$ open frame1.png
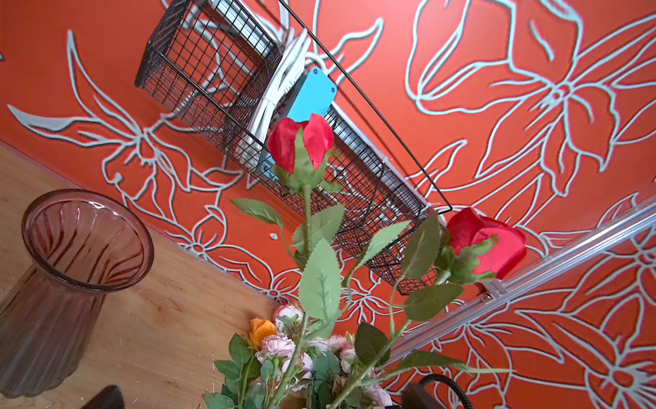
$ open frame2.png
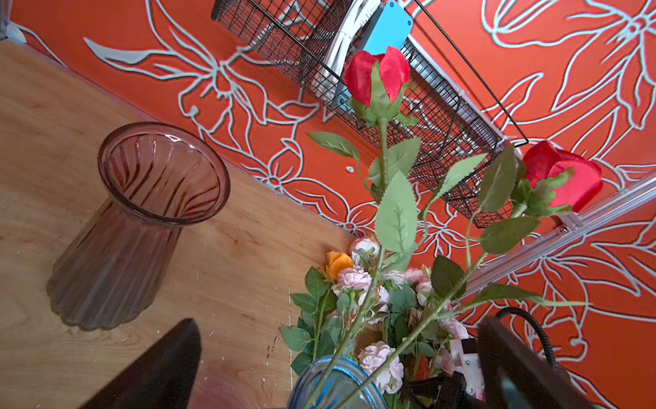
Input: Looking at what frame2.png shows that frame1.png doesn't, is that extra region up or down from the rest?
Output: Down
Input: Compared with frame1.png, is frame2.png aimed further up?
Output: No
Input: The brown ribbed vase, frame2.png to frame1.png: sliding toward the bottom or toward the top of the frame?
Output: Toward the bottom
